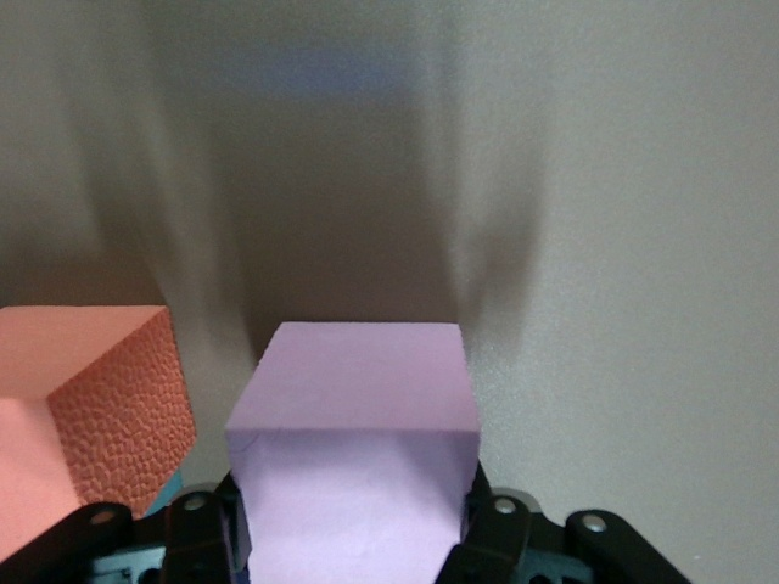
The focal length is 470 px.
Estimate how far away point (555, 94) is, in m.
0.14
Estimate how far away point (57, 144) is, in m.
0.15
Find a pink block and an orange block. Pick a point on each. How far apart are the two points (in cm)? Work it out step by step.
Pink block: at (353, 426), depth ~ 11.2 cm
Orange block: at (99, 426), depth ~ 13.3 cm
Difference across the image ~ 7.5 cm
Depth difference = 13.3 - 11.2 = 2.1 cm
Total distance = sqrt(difference across the image**2 + depth difference**2) = sqrt(7.5**2 + 2.1**2) = 7.8 cm
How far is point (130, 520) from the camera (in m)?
0.11
